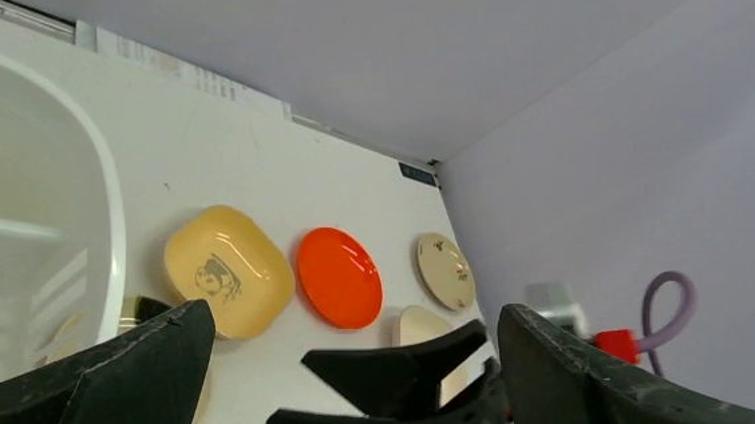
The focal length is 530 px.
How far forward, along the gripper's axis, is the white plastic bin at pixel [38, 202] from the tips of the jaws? 0.197 metres
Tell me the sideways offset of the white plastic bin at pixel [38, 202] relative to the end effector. left: 0.250 metres
